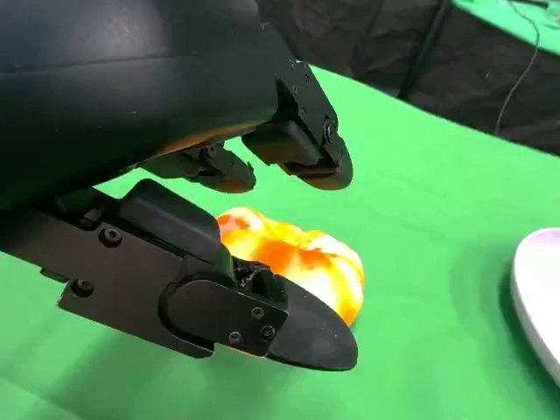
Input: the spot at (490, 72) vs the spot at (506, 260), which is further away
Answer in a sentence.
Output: Of the pair the spot at (490, 72) and the spot at (506, 260), the one farther out is the spot at (490, 72).
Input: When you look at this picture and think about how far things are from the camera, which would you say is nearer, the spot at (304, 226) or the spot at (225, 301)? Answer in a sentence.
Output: Comparing the spot at (304, 226) and the spot at (225, 301), the smaller distance from the camera belongs to the spot at (225, 301).
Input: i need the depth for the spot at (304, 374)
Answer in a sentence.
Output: Seen from the camera, the spot at (304, 374) lies at a depth of 7.4 in.
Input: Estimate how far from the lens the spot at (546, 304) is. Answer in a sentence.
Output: The estimated depth of the spot at (546, 304) from the camera is 9.9 in.
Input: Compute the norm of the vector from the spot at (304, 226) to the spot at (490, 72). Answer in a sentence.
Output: Going straight from the spot at (304, 226) to the spot at (490, 72) covers 31.2 in.
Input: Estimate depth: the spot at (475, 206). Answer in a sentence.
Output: The z-distance from the camera to the spot at (475, 206) is 13.4 in.
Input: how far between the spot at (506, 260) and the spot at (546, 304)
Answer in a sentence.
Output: The spot at (506, 260) and the spot at (546, 304) sit about 1.8 in from each other.
